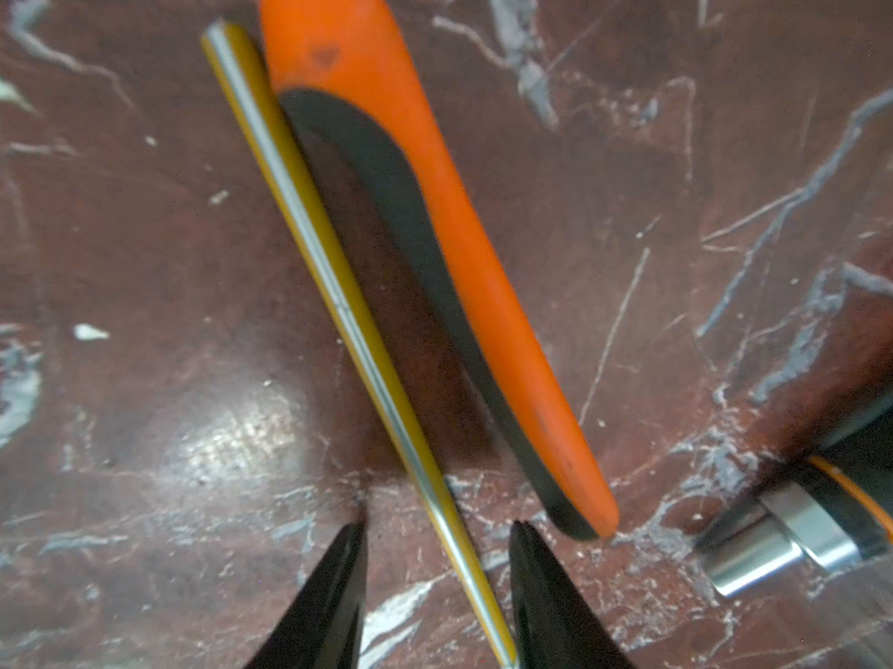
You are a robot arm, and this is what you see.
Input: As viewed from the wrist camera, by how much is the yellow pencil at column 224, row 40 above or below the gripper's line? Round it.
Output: 4 inches up
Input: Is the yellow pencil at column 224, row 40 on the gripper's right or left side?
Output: left
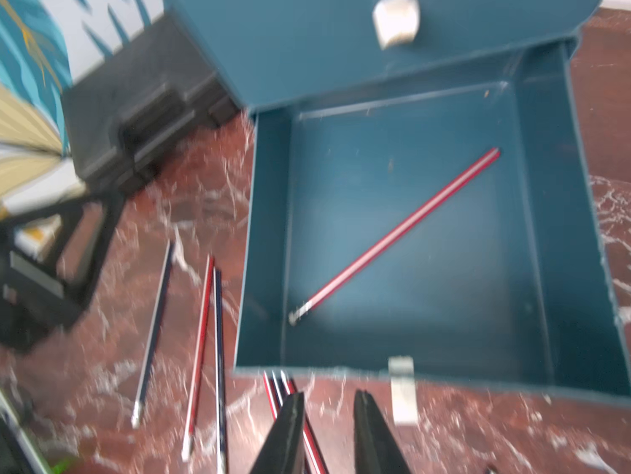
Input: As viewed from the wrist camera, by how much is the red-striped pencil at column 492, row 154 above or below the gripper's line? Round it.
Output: 2 inches up
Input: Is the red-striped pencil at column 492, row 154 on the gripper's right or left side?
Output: right
